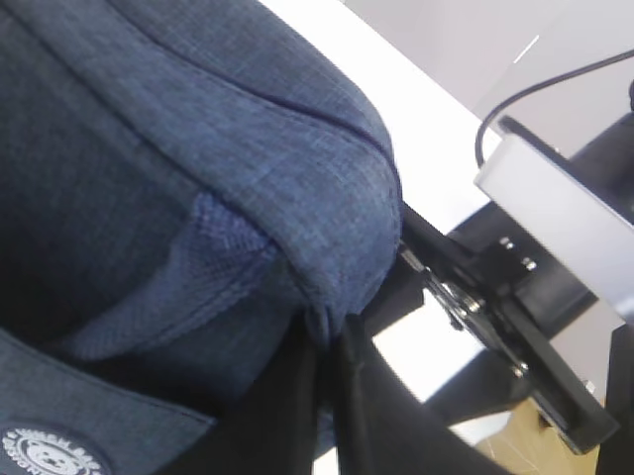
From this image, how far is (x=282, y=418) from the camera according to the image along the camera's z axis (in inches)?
2.94

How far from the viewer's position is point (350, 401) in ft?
0.265

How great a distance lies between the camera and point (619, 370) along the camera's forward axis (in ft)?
1.422

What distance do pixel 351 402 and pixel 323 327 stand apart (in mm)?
24

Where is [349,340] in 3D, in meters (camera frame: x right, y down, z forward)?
(0.007, 0.025, 0.100)

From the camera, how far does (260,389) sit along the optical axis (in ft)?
0.273

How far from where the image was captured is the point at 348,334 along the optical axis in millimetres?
103

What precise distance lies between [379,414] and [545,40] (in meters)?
0.954

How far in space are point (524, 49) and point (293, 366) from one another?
94.3 cm

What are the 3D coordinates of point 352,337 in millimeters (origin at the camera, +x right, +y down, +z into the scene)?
(7, 24, 102)

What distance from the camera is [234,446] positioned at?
0.219 ft

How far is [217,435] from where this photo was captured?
0.228 feet

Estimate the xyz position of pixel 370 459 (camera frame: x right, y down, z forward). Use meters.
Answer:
(0.007, 0.031, 0.063)

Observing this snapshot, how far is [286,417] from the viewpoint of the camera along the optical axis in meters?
0.075

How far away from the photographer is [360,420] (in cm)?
7.4
